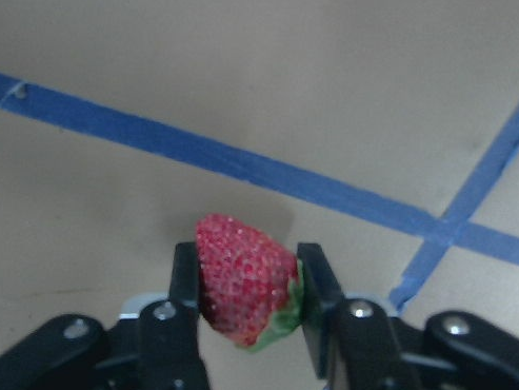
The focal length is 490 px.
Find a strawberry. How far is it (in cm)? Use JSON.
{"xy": [251, 275], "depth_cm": 13.4}
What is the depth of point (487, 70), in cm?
13.6
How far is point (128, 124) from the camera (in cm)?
13.6
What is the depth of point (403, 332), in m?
0.113
